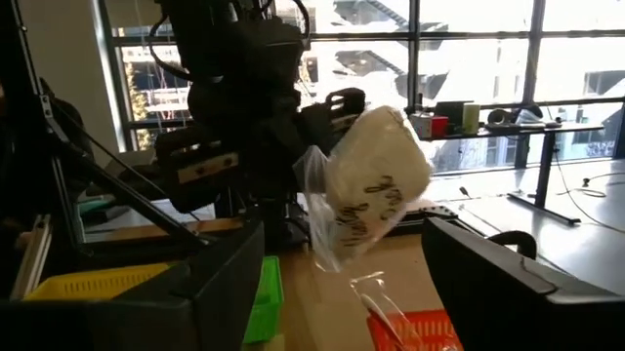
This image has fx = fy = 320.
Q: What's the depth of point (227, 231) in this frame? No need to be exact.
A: 0.64 m
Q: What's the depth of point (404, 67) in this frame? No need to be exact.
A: 3.49 m
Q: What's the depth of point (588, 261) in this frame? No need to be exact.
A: 2.02 m
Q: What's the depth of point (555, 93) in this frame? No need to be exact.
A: 3.82 m
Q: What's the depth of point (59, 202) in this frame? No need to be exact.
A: 0.50 m
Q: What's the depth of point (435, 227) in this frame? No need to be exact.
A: 0.10 m
